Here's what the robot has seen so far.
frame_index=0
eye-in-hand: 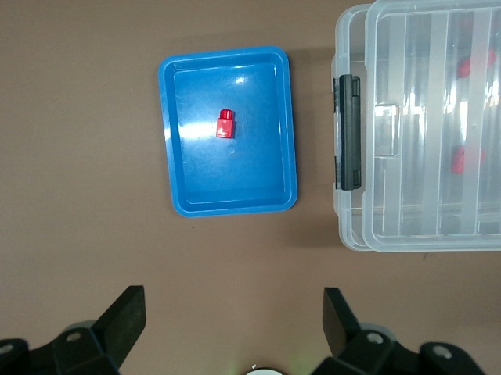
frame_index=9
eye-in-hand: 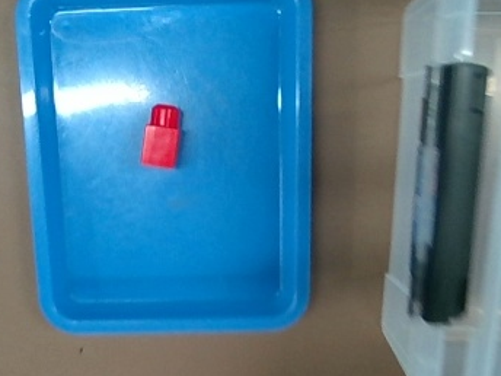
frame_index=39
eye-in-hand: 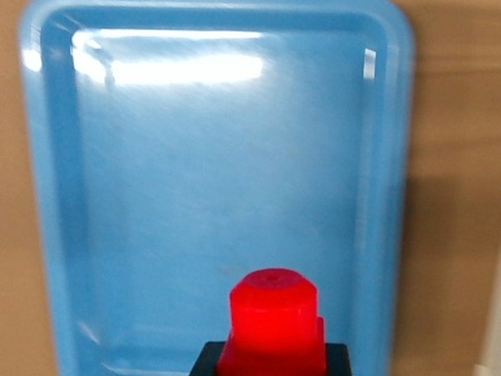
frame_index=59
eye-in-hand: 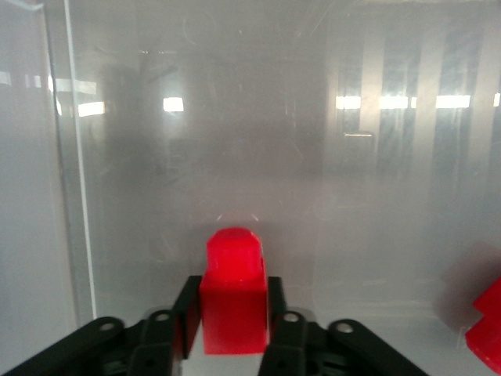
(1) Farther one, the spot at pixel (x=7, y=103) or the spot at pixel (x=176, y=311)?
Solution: The spot at pixel (x=7, y=103).
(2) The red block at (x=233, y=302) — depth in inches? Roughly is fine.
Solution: About 6 inches.
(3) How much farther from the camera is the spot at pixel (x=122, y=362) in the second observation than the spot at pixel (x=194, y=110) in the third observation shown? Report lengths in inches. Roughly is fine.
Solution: 8 inches.
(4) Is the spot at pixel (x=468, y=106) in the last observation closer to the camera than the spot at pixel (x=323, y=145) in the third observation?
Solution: Yes.
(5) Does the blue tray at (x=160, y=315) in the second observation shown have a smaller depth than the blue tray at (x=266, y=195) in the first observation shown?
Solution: Yes.
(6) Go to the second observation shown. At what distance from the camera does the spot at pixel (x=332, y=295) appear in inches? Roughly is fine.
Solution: About 23 inches.
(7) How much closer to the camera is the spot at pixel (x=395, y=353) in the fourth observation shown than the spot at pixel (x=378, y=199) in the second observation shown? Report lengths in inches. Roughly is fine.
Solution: 19 inches.
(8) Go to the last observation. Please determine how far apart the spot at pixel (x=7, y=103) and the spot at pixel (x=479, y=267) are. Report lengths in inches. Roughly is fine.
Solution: About 11 inches.
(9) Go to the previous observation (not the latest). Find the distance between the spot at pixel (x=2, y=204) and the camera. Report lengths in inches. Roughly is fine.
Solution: About 16 inches.
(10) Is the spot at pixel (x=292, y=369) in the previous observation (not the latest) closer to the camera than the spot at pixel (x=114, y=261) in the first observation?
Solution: Yes.
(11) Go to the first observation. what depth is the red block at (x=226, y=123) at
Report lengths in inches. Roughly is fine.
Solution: About 24 inches.
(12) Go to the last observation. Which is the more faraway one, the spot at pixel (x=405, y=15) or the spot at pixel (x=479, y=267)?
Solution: The spot at pixel (x=479, y=267).
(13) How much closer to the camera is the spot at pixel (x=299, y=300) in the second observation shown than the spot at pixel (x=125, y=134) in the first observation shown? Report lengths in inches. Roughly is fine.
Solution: 4 inches.
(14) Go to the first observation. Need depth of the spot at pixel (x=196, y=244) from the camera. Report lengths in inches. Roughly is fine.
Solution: About 27 inches.
